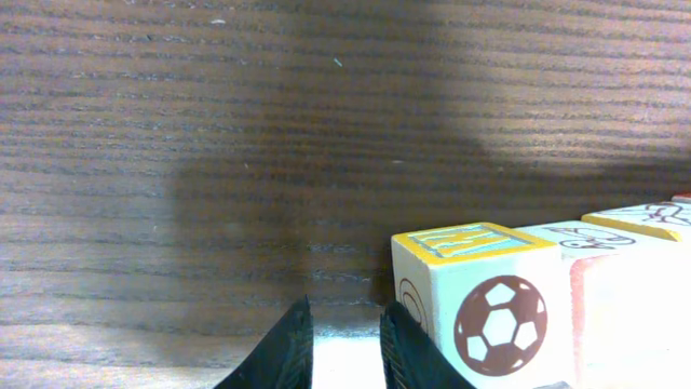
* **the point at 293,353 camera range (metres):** 0.072
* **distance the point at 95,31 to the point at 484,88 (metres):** 0.101
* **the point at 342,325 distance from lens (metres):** 0.103
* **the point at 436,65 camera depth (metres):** 0.097
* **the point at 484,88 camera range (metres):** 0.100
